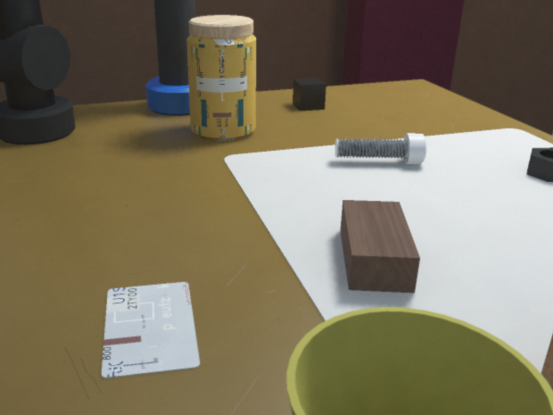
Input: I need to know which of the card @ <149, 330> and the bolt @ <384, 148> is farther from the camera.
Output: bolt
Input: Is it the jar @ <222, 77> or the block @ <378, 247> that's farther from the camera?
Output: jar
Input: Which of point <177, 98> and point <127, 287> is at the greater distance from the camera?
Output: point <177, 98>
